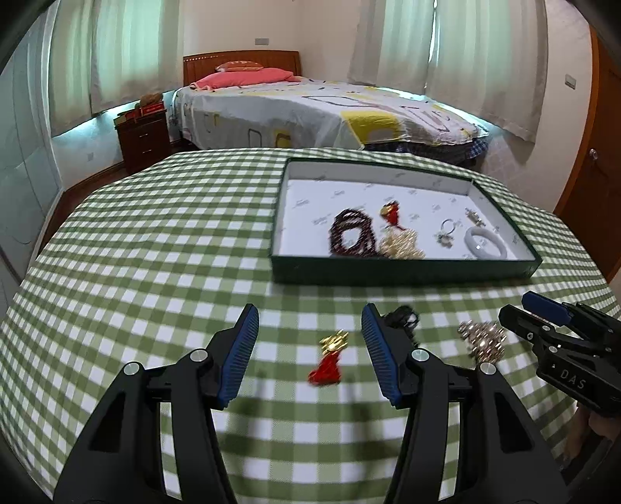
Given the spot at pixel [295, 46] and the spot at pixel [299, 356], return the one farther from the camera.
Answer:
The spot at pixel [295, 46].
Given the spot at pixel [176, 349] and the spot at pixel [177, 72], return the one farther from the camera.
Answer:
The spot at pixel [177, 72].
Given the spot at pixel [373, 159] and the spot at pixel [328, 180], return the one farther from the camera.
Answer:
The spot at pixel [373, 159].
